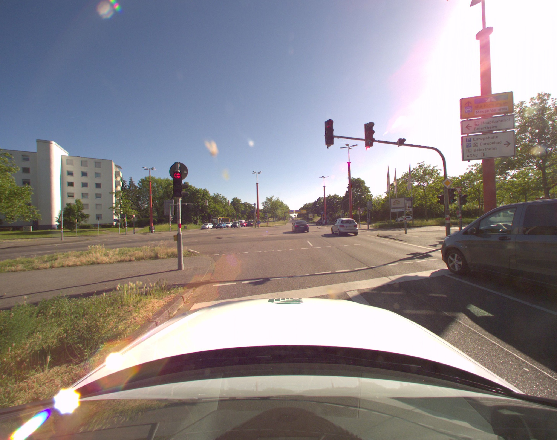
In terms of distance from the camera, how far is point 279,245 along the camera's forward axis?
42.2 ft

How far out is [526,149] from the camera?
21.9 m

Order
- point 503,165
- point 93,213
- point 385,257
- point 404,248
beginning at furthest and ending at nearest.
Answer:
point 93,213
point 503,165
point 404,248
point 385,257

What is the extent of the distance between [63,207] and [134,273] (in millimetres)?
67754

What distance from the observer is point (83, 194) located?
54.1 meters

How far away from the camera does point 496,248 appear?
4.57 metres

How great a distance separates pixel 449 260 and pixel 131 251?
41.6 feet

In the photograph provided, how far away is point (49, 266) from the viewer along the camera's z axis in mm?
8018

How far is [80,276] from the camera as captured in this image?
636cm

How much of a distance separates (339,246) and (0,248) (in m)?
29.1

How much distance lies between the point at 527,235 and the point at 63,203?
7644 centimetres

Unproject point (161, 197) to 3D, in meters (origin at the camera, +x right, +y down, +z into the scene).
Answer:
(-43.65, -7.53, 75.49)

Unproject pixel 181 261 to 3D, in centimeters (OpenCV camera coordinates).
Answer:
(-405, 170, 836)

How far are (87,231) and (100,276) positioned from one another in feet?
174

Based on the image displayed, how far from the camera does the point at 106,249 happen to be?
34.3ft

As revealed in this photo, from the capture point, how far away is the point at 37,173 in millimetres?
47195

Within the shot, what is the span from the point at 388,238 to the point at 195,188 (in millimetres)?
62263

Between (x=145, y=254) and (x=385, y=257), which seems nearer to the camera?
(x=385, y=257)

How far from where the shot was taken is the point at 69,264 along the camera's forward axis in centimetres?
821

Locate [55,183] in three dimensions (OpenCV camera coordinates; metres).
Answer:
(-53.16, -8.09, 48.83)

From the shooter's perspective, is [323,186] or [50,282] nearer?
[50,282]

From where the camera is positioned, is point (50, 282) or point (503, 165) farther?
point (503, 165)

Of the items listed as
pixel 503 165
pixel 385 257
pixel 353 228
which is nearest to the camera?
pixel 385 257
